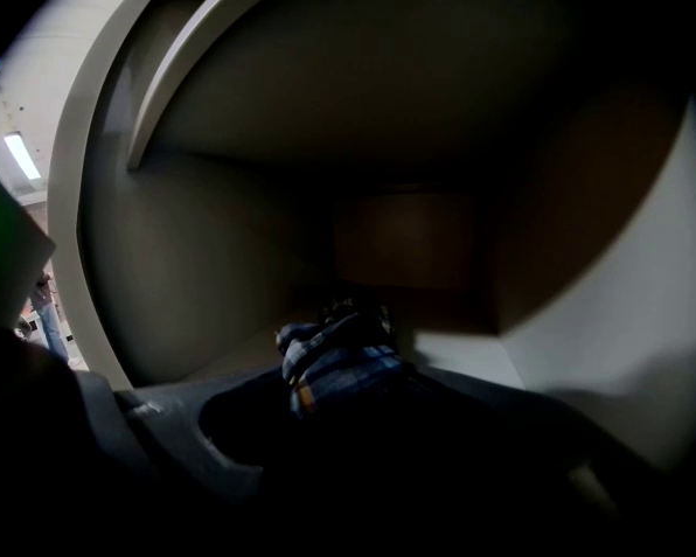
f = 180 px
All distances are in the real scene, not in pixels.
The distance from point 214,252 to point 382,248 is 12 in.
Between point 214,252 and point 272,238, the one lying at greater depth is point 272,238.
The camera's distance to point 382,248 comes out to 15 in.
The difference in camera distance, point 431,232 minus point 244,294, is 5 in.
